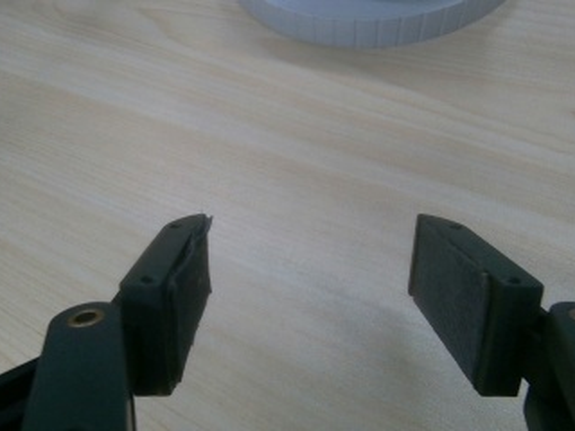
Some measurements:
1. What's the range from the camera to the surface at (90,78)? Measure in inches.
8.1
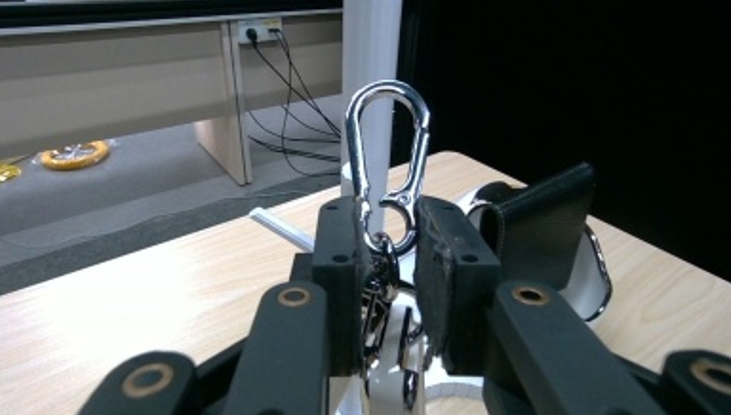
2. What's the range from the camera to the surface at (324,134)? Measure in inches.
90.6
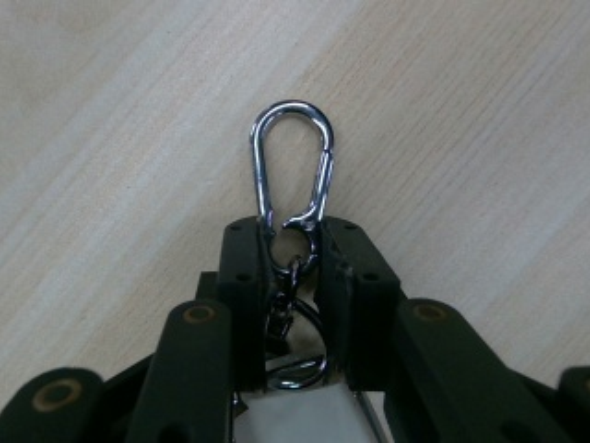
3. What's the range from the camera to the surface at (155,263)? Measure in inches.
4.3
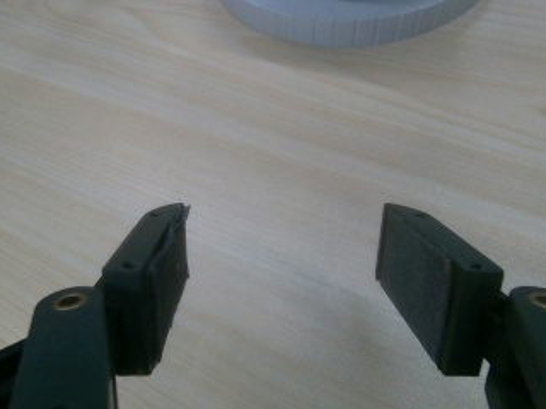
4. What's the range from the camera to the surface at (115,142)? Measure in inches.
6.9
